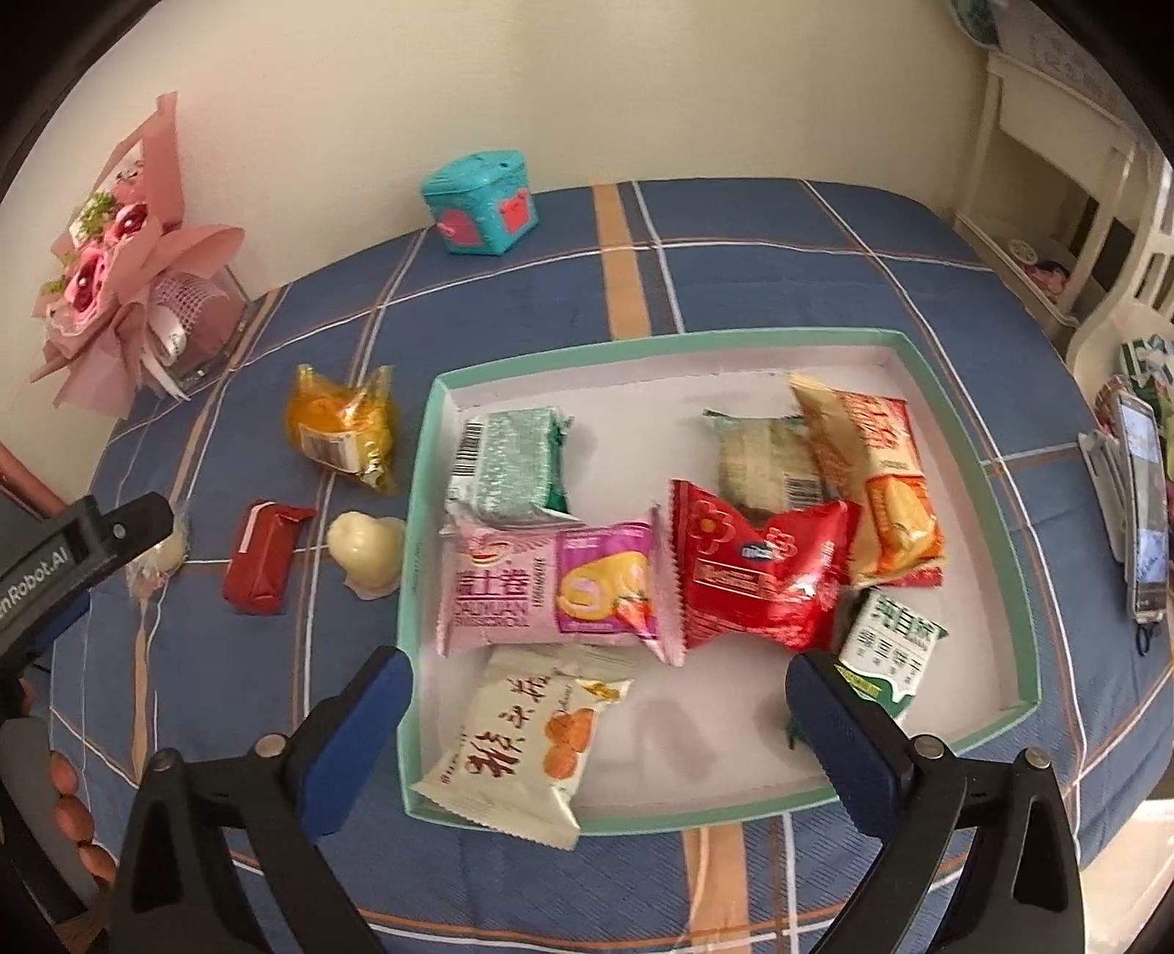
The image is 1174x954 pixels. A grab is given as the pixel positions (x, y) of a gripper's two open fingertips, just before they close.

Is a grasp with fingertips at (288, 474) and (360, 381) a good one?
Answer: Yes

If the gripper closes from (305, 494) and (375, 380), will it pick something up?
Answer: Yes

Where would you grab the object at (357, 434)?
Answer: [[316, 492], [361, 382]]

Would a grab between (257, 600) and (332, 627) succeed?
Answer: No

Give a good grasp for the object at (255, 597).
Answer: [[246, 622], [285, 498]]

